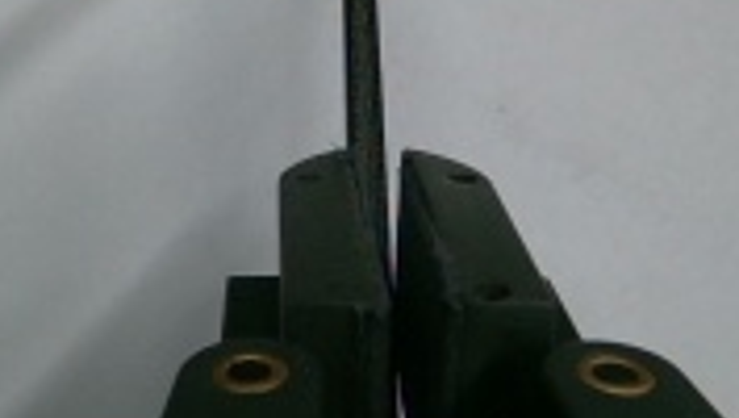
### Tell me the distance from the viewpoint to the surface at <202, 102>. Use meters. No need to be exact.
Around 0.15 m.

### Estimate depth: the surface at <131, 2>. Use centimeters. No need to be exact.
Around 16 cm.

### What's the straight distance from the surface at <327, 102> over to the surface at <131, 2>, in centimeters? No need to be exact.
Around 4 cm.

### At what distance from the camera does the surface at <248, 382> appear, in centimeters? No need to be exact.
Around 7 cm.

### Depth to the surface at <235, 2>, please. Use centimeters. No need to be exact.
Around 16 cm.

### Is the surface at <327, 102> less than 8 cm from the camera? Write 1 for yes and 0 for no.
0

